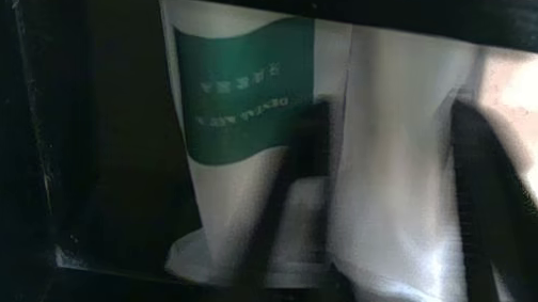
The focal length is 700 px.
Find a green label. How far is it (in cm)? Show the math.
Position in the image: (247, 74)
Opposite edges: (181, 98), (313, 85)
Span in pixels = √((313 − 181)² + (98 − 85)²) = 133 px
Physical span ≈ 2.3 cm
Distance = focal length × physical span / span in pixels = 700 × 2.3 / 133 = 12.1 cm
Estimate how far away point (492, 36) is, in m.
0.077
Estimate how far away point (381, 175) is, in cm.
13.7
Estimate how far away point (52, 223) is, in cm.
17.2
